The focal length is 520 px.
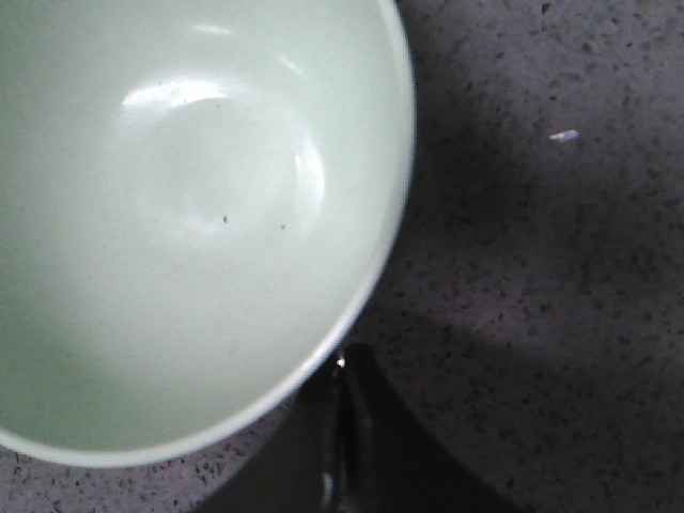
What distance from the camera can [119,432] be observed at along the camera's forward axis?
11.3cm

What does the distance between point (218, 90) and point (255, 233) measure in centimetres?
4.4

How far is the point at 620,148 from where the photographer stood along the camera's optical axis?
0.14 m

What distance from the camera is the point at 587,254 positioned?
0.463ft

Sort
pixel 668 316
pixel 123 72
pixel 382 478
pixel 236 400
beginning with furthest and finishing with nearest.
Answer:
pixel 123 72 > pixel 668 316 > pixel 236 400 > pixel 382 478

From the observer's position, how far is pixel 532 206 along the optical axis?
14.5 cm

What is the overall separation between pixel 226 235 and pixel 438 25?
0.09m

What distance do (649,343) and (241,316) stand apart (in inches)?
4.18

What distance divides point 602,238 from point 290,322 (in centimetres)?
8.5

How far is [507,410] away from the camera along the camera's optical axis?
0.464 feet

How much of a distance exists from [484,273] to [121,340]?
100 mm

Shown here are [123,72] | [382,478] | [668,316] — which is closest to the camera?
[382,478]

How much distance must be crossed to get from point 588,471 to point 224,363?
97mm

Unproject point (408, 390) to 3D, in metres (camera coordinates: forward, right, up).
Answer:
(0.147, 0.020, -0.041)

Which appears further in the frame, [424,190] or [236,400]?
[424,190]

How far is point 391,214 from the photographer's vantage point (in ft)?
0.33

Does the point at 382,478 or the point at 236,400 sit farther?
the point at 236,400

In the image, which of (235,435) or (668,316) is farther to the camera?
(235,435)

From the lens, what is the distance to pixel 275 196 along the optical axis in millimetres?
152

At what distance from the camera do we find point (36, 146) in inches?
6.04

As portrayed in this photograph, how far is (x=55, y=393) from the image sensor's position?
0.12 m

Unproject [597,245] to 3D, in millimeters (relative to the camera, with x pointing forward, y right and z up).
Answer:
(141, 69, 0)

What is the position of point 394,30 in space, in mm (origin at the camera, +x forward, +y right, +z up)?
(103, 11, 42)
